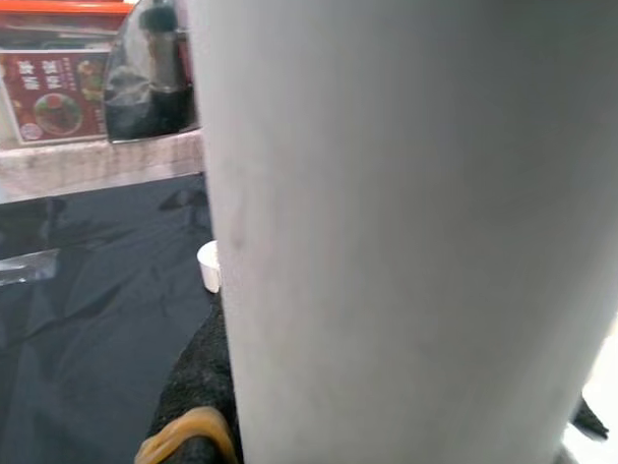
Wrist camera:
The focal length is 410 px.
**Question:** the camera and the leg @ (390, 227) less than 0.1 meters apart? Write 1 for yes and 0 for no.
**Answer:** 1

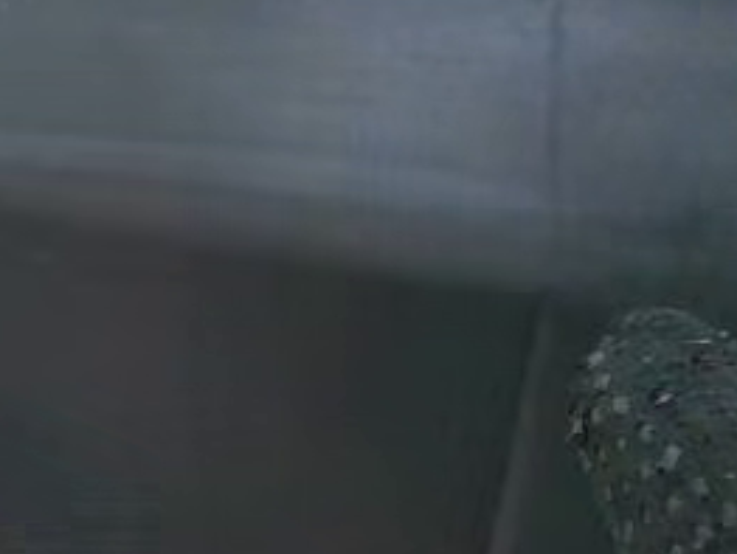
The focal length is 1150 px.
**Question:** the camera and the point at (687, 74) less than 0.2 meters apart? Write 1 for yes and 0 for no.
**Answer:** 0

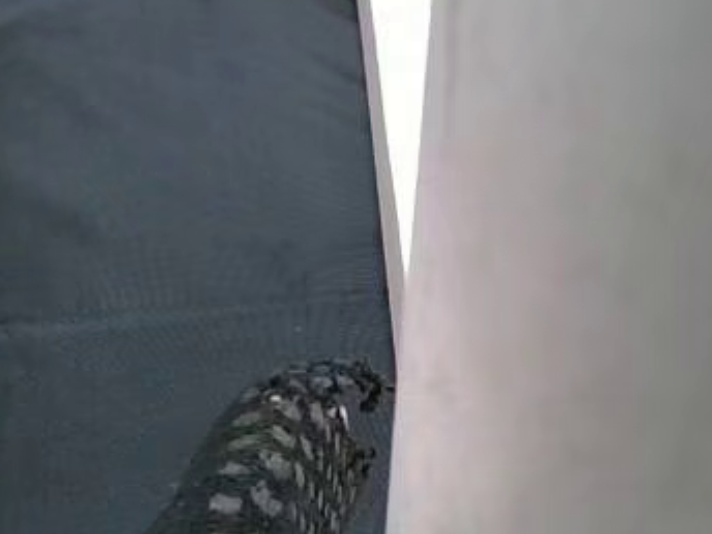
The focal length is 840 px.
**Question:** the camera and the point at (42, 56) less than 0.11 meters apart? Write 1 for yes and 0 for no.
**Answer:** 0

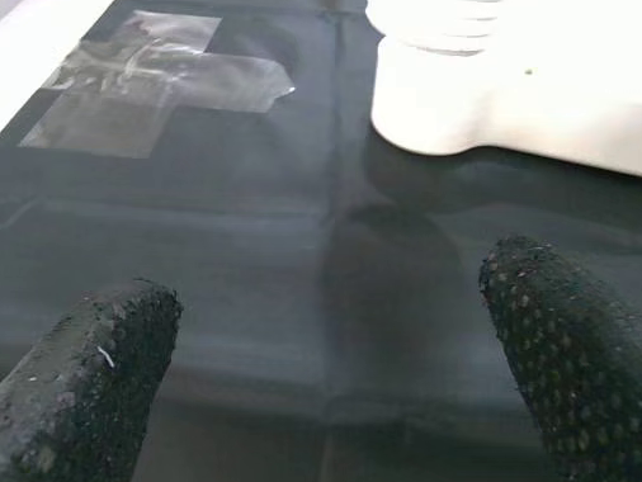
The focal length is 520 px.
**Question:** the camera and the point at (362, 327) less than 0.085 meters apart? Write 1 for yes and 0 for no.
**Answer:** 0

